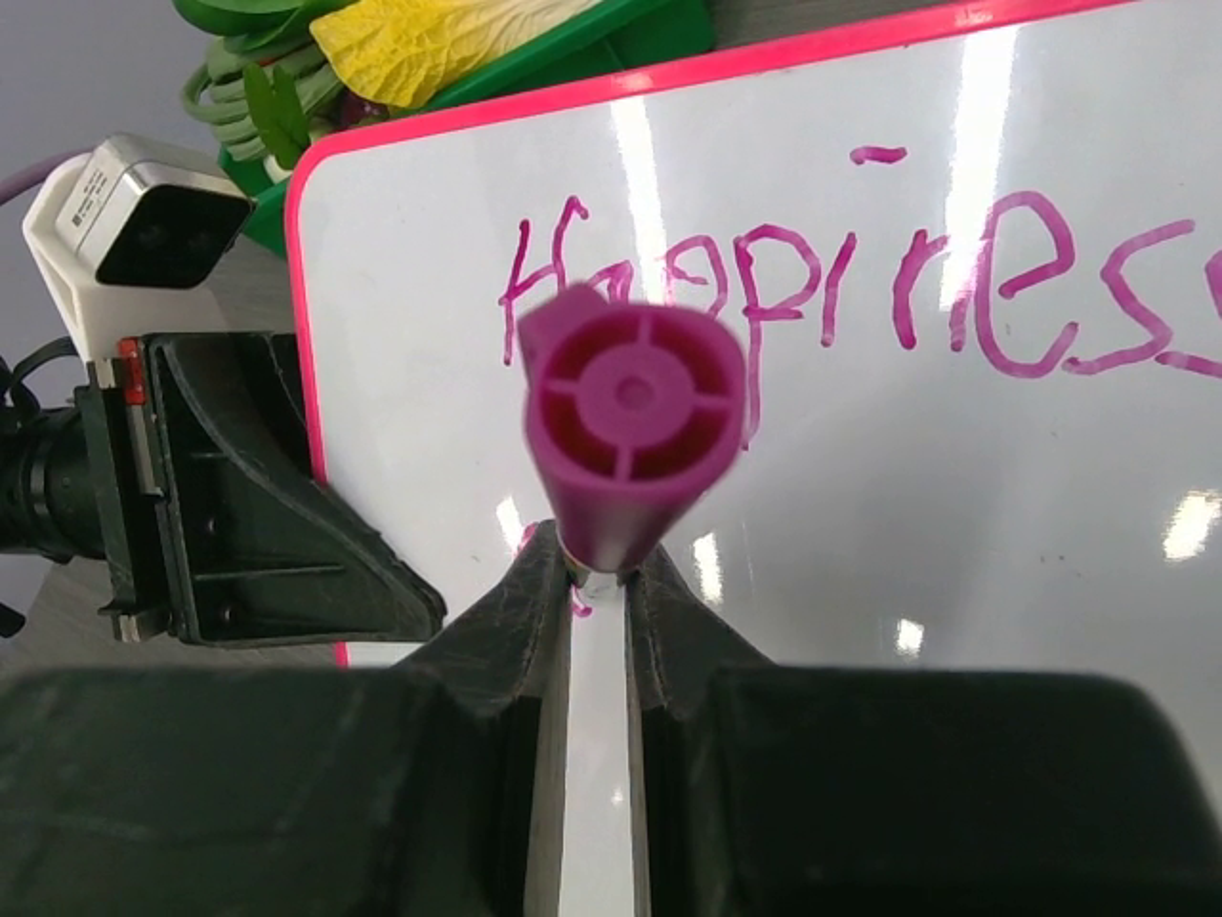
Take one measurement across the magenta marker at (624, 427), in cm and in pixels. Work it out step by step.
True span ~ 1.5 cm
Edges: (526, 435), (741, 419)
Span in the image = sqrt((741 - 526)**2 + (435 - 419)**2) = 216 px
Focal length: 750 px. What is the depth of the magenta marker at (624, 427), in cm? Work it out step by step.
Distance from the camera = focal length * true span / span in the image = 750 * 1.5 / 216 = 5.2 cm
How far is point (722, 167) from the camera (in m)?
0.163
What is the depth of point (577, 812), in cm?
23.0
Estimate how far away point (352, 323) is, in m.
0.233
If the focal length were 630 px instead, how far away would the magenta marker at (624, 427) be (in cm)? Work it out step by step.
Distance from the camera = focal length * true span / span in the image = 630 * 1.5 / 216 = 4.4 cm
